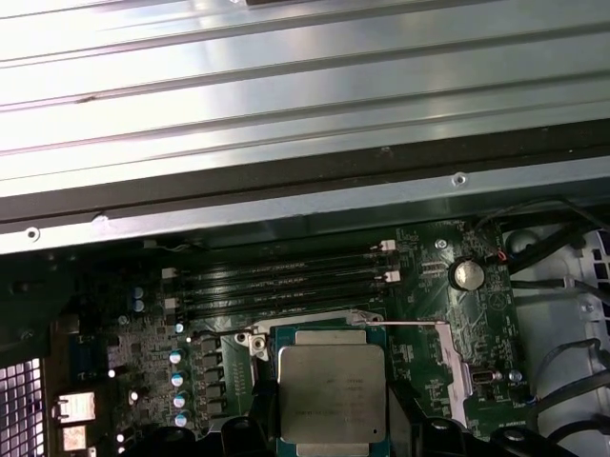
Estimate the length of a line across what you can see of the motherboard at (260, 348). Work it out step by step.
Physical size: about 30.4 cm
Edge pixels: (73, 361), (518, 331)
Apparent size = sqrt((518 - 73)^2 + (361 - 331)^2) = 446 px
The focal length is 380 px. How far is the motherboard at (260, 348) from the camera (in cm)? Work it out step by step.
Distance from the camera = focal length * physical size / apparent size = 380 * 30.4 / 446 = 25.9 cm
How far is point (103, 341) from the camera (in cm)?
26.4
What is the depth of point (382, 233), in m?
0.264
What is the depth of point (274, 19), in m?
0.305
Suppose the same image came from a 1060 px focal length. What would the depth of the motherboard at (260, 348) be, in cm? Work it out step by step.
Distance from the camera = focal length * physical size / apparent size = 1060 * 30.4 / 446 = 72.3 cm
